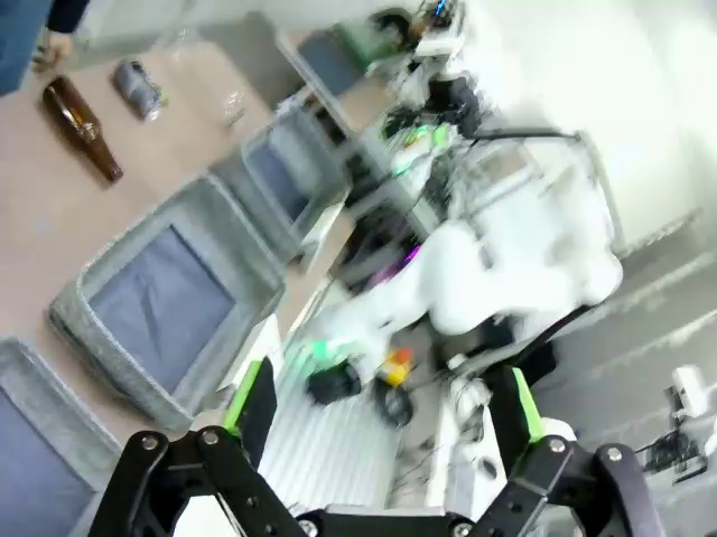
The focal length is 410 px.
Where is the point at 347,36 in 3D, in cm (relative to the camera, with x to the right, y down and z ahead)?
(-5.1, -114.1, 171.6)

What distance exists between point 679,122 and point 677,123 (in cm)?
5.8

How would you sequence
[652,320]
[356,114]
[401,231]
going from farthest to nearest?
1. [652,320]
2. [401,231]
3. [356,114]

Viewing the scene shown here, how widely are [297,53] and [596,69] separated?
91.71 inches

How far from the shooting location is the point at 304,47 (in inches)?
63.81

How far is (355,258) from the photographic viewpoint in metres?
2.241

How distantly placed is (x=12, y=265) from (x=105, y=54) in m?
1.668

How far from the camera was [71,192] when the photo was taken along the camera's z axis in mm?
453

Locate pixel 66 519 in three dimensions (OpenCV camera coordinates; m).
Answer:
(-0.307, 0.258, 0.288)

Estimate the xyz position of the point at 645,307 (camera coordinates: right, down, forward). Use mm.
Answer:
(2226, 253, 2591)

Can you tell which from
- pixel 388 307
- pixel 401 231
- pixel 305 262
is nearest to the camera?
pixel 305 262

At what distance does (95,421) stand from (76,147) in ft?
1.299

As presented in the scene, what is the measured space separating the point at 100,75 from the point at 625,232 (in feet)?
12.381

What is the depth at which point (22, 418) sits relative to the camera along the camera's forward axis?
0.981 ft

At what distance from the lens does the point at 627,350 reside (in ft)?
8.111

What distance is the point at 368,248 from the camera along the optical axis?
87.92 inches

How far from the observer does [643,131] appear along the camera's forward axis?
2553mm

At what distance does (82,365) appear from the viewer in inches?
15.36

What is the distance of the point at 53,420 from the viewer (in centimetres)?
31.3

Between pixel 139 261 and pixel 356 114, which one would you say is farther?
pixel 356 114

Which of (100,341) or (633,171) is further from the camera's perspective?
(633,171)

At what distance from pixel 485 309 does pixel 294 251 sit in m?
0.379
